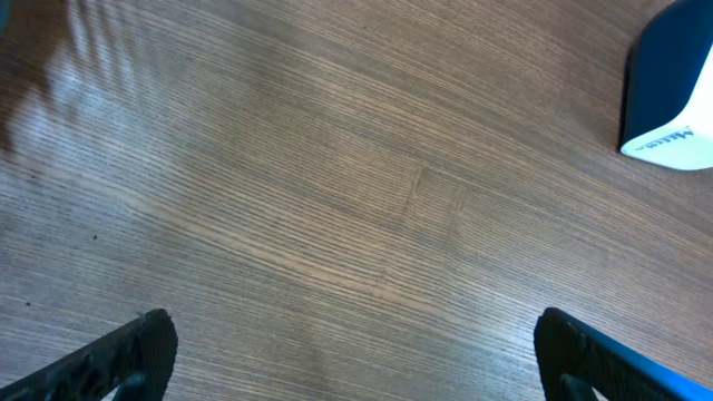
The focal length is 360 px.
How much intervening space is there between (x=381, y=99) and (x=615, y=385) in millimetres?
213

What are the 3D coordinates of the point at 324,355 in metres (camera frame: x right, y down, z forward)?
(-0.021, 0.095, 0.223)

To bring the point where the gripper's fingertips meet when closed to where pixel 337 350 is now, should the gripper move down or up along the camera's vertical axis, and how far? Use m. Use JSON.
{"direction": "down", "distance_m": 0.059}

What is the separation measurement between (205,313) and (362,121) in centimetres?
15.4

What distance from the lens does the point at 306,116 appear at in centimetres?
23.5

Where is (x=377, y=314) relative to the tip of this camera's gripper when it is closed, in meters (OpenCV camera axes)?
(0.013, 0.039, 0.138)

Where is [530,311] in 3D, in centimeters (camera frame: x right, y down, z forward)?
(12.5, 8.0, 26.1)

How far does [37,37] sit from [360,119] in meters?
0.19

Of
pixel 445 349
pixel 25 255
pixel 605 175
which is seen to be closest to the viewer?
pixel 25 255

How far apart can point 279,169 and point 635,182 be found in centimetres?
28.9

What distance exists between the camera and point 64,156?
0.653 ft

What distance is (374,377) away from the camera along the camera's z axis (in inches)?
9.02

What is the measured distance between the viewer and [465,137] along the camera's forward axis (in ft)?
0.86

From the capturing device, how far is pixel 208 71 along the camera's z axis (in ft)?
0.73

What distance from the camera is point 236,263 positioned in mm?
215

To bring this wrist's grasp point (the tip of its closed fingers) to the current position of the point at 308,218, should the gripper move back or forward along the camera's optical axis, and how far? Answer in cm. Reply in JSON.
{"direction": "forward", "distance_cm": 13.3}

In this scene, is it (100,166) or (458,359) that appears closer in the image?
(100,166)

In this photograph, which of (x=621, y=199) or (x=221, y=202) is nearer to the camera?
(x=221, y=202)

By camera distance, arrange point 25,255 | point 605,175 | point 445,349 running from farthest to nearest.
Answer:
point 605,175, point 445,349, point 25,255

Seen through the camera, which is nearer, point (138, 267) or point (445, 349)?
point (138, 267)

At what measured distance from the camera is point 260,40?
232 millimetres

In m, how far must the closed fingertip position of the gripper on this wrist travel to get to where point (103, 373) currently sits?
0.06

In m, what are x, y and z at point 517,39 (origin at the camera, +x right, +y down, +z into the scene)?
(0.125, -0.127, 0.282)

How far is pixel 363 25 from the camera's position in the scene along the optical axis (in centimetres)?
25.1

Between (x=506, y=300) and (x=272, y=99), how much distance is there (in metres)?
0.21

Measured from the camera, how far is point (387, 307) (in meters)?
0.23

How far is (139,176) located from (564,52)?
0.32m
